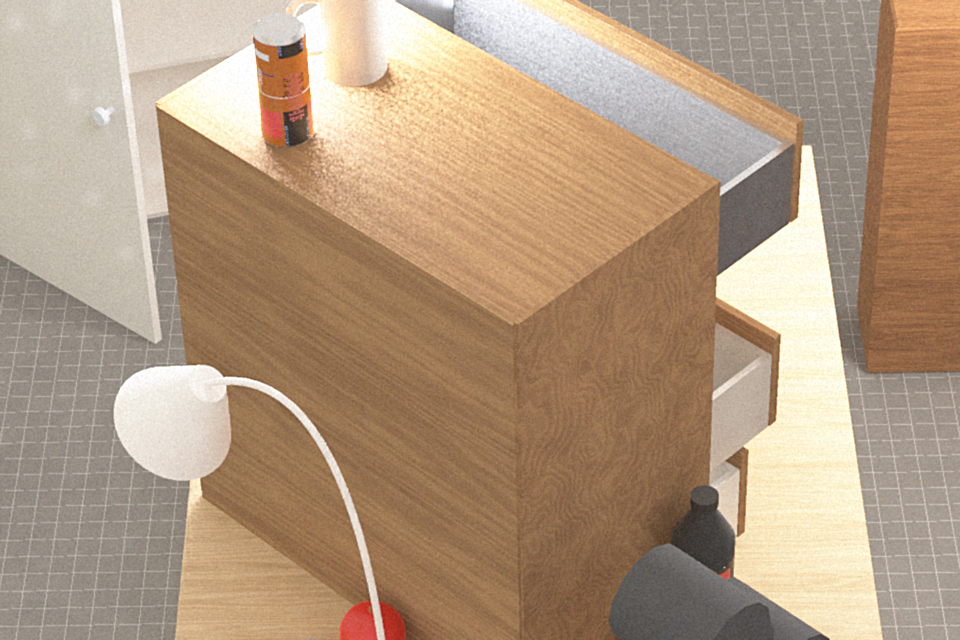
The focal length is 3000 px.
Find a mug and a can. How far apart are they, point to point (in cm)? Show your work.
Mug: at (350, 39), depth ≈ 305.1 cm
Can: at (283, 80), depth ≈ 295.4 cm
Offset in the image plane ≈ 7.9 cm
Depth offset = 305.1 − 295.4 = 9.7 cm
Distance = √(offset in the image plane² + depth offset²) = √(7.9² + 9.7²) = 12.5 cm
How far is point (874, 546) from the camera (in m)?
4.250
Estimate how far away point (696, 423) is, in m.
3.149
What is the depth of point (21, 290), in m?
4.716
